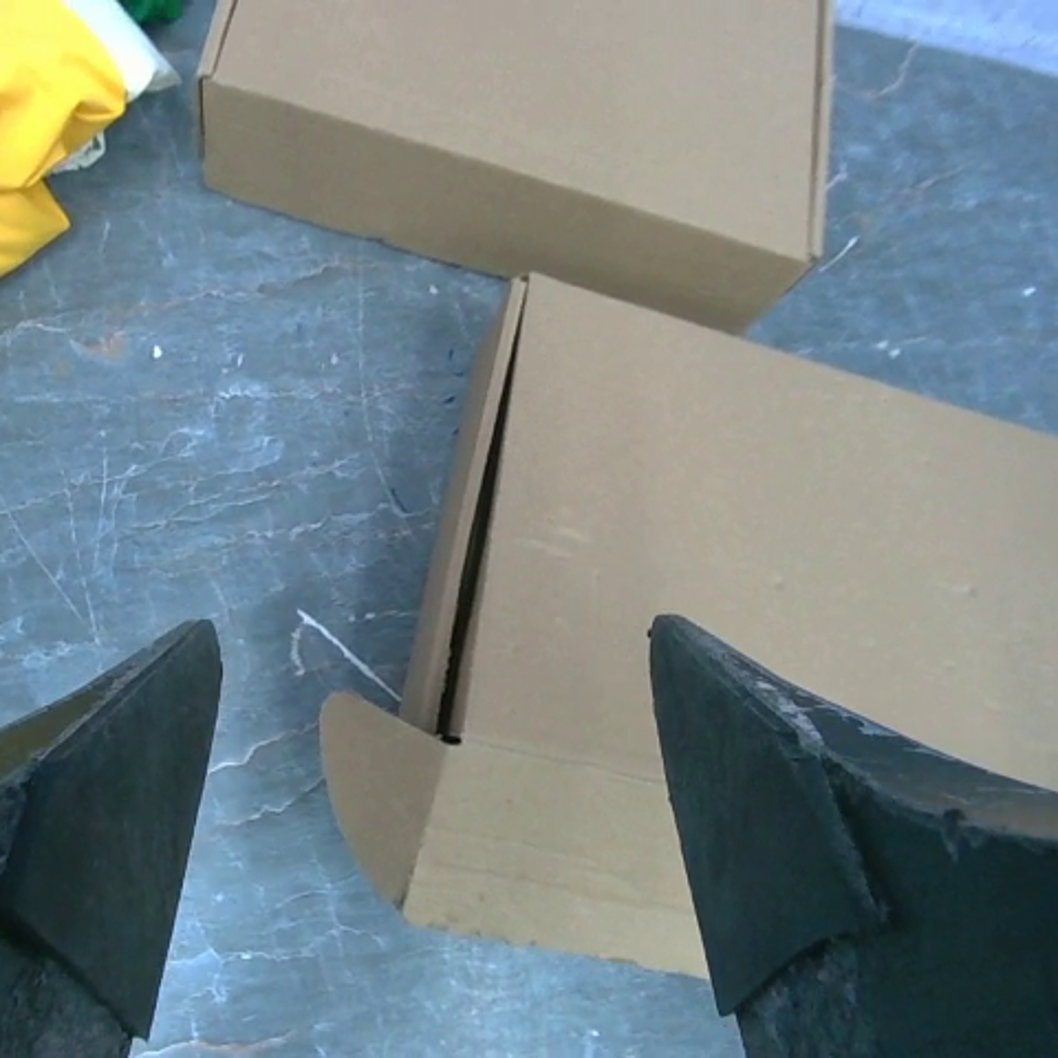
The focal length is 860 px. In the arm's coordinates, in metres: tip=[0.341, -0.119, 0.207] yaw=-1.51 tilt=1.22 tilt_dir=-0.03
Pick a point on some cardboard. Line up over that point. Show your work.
Cardboard: pixel (627, 148)
Where the gripper would land: (325, 727)
Offset right in the picture ≈ 0.112 m
Offset up in the picture ≈ 0.231 m
Picture right, in the arm's axes = (cos(yaw), sin(yaw)) = (cos(-1.51), sin(-1.51)) = (0.061, -0.998)
Picture up, in the arm's axes = (-sin(yaw), cos(yaw)) = (0.998, 0.061)
Move = offset right × picture right + offset up × picture up = 0.112 × (0.061, -0.998) + 0.231 × (0.998, 0.061) = (0.237, -0.098) m
Goal = tip + move = (0.341, -0.119) + (0.237, -0.098) = (0.578, -0.217) m
Length of the move = √(0.237² + (-0.098)²) = 0.256 m
Already lined up (within 0.02 m)? 0.256 ≥ 0.02, so no
